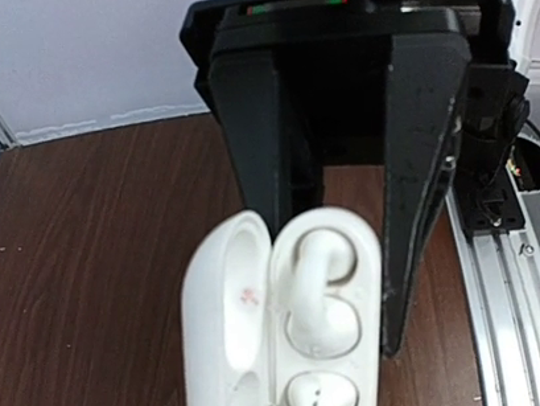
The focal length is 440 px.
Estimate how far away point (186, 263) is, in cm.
46.3
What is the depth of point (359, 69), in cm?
11.6
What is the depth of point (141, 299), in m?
0.443
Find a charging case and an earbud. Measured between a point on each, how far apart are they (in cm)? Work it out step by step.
Charging case: pixel (240, 356), depth ≈ 8.6 cm
Earbud: pixel (322, 397), depth ≈ 9.0 cm
Difference in the image plane ≈ 2.0 cm
Depth difference = 9.0 - 8.6 = 0.4 cm
Total distance = √(difference in the image plane² + depth difference²) = √(2.0² + 0.4²) = 2.0 cm
